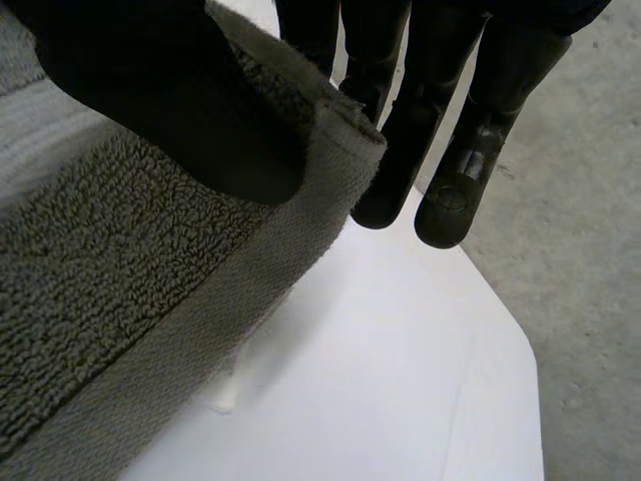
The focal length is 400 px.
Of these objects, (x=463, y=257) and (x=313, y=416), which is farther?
(x=463, y=257)

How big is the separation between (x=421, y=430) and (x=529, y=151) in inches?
15.56

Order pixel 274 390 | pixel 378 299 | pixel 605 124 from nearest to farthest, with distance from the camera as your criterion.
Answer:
pixel 274 390 < pixel 378 299 < pixel 605 124

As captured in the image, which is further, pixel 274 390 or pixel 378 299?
pixel 378 299

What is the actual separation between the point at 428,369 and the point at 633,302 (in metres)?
0.37

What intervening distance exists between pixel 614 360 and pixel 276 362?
54.2cm

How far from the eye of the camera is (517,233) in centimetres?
53.9

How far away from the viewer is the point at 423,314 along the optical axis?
0.37 m

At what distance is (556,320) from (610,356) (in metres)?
0.08

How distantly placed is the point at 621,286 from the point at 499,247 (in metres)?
0.15

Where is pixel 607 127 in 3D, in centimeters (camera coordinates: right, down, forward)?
(34.3, -12.9, 46.1)

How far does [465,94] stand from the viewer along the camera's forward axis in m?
0.51

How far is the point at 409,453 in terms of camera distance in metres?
0.24

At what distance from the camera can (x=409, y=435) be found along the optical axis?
25.1cm

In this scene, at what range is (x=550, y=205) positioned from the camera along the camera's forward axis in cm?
51.1

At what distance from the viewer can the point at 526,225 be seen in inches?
20.89

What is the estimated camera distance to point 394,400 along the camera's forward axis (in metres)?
0.26

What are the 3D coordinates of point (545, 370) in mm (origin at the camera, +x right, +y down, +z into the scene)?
(336, 196, 575)

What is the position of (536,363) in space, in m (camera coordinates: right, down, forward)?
(0.324, 0.186, 0.578)

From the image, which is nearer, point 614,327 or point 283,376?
point 283,376

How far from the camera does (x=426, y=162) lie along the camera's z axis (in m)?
0.56

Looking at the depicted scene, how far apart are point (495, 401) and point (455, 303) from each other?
0.11 m

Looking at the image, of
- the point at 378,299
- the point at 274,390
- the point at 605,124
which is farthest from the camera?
the point at 605,124
